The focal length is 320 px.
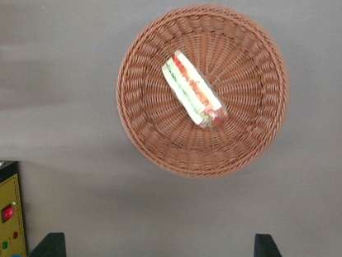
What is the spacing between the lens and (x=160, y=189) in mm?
643

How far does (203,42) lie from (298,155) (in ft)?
0.922

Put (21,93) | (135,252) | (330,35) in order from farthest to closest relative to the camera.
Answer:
(135,252), (21,93), (330,35)

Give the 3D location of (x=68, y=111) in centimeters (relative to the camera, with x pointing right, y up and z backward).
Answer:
(-19.6, 3.2, -62.8)

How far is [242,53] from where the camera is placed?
1.865 ft

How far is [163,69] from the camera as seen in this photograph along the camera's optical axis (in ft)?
1.831

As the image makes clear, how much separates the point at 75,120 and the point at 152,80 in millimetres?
171

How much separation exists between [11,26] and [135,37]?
0.750 feet

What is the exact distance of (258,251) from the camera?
134 mm

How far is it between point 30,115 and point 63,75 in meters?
0.104

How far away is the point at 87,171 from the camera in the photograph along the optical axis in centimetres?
64.7

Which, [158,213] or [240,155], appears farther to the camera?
[158,213]

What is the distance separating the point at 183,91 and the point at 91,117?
0.212 m

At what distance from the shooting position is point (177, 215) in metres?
0.651

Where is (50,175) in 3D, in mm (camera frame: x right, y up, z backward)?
(-243, -95, -654)

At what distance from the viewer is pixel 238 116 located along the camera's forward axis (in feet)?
1.935

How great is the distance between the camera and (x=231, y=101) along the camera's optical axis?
1.924 feet

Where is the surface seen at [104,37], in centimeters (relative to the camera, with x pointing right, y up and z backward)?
(-12.1, 16.6, -59.7)

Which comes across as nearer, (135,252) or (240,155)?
(240,155)

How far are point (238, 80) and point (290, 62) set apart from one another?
0.332 feet

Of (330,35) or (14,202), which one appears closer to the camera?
(330,35)

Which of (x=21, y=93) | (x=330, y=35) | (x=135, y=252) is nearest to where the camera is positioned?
(x=330, y=35)

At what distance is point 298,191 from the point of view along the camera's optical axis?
2.043 ft
